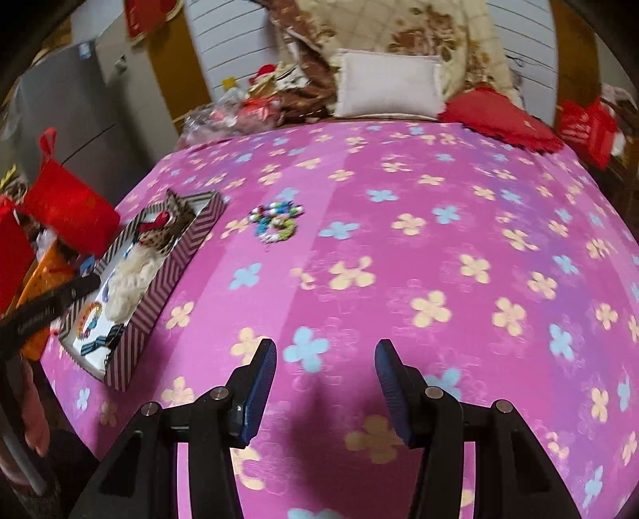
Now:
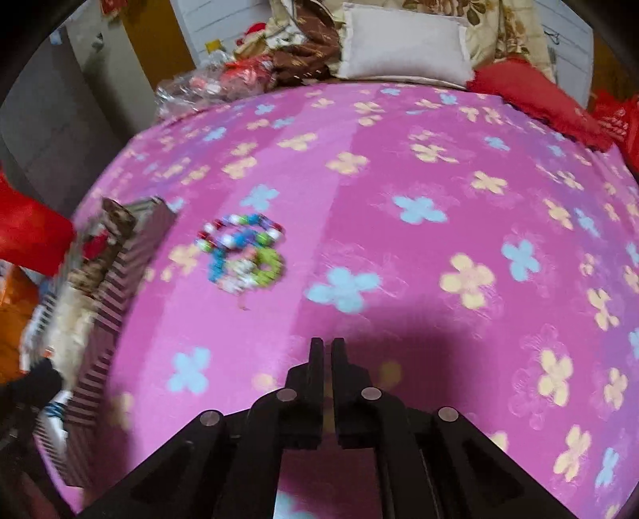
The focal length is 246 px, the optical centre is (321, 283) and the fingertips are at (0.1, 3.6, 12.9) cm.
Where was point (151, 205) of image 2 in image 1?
[210, 196]
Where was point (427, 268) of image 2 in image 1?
[385, 220]
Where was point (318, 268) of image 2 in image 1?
[325, 223]
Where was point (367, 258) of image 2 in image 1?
[352, 217]
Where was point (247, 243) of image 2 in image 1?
[283, 215]
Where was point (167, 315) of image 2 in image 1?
[228, 253]
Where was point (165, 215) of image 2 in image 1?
[220, 203]
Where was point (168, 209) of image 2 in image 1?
[222, 201]
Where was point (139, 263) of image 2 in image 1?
[204, 228]
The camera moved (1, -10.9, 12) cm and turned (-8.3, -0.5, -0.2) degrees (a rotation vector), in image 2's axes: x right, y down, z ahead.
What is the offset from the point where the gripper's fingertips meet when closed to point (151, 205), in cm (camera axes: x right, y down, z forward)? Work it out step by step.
Match in image 1: (210, 196)
Lens distortion: too large to triangulate
Depth ≈ 21.9 cm
Right of the camera ≈ -19.2 cm
Down from the camera ≈ -8.8 cm
Offset = (right, down, depth) - fingertips = (-19.2, -8.8, 21.9) - (0.1, 3.6, 12.9) = (-19.3, -12.4, 9.0) cm
If I closed now, would that point be between the fingertips? no
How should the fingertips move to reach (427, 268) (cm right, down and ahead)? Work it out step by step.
Match in image 1: (385, 220)
Lens distortion: small
With the camera's turn undone = (385, 220) rotated by (8.3, 0.5, 0.2) degrees = (391, 180)
Parallax in y = 180 - 268 = -88 px
Pixels from centre = 180 - 283 = -103 px
Depth = (focal length * move down - pixels from centre * move ahead) / parallax = (246 * (-10.9) - (-103) * 12) / (-88) = (-2681.4 - (-1236)) / (-88) = -1445.4 / (-88) = 16.4 cm
Right of the camera ≈ 7.6 cm
Down from the camera ≈ -1.1 cm
Offset = (right, down, depth) - fingertips = (7.6, -1.1, 16.4) - (0.1, 3.6, 12.9) = (7.5, -4.7, 3.5) cm
If I closed now, would that point be between the fingertips? no
